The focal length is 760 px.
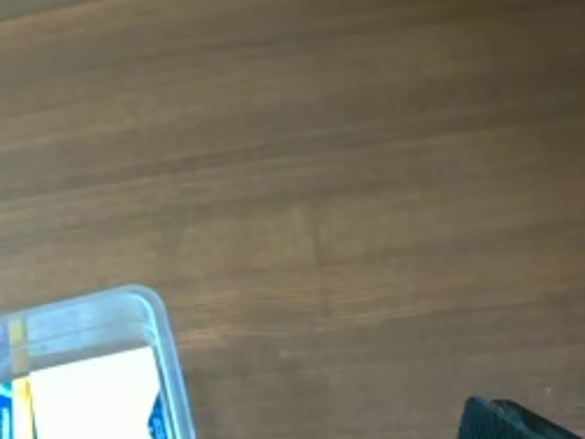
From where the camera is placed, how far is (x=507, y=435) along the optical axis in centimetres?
9.5

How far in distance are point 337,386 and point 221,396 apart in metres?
0.073

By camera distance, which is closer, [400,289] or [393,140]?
[400,289]

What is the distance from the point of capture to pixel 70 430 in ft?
1.452

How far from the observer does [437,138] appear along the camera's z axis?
1.994 ft

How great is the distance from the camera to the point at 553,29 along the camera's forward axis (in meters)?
0.664

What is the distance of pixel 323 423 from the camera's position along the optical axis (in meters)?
0.491

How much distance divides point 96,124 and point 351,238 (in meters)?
0.238

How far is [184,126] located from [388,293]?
21.5 cm

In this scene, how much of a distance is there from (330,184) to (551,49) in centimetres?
21.5

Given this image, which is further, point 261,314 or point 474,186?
point 474,186

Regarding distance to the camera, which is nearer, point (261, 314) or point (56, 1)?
point (261, 314)

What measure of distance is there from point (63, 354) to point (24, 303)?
0.083 meters

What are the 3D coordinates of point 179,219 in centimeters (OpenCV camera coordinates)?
(-8.7, 0.0, 57.5)

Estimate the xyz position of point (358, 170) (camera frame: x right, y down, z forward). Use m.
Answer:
(0.046, -0.038, 0.594)

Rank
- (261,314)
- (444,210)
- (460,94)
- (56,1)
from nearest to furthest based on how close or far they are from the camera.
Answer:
(261,314) → (444,210) → (460,94) → (56,1)

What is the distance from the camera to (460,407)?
496 millimetres

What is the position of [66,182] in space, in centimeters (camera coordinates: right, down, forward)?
(-18.5, -3.0, 59.9)

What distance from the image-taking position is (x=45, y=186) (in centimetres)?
59.7

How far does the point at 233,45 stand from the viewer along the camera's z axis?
674 mm

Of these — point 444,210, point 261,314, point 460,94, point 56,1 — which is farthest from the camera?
point 56,1

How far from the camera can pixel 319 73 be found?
0.650 m

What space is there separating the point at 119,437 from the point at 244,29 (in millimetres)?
392
